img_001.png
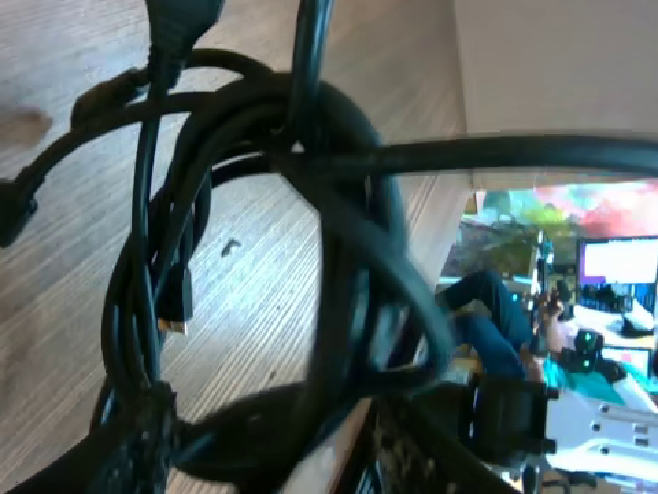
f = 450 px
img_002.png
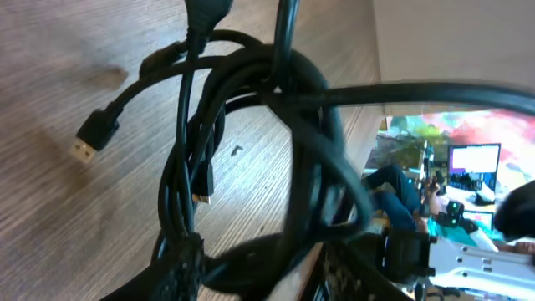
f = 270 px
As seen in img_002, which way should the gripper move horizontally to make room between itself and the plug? right
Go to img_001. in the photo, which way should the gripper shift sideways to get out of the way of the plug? right
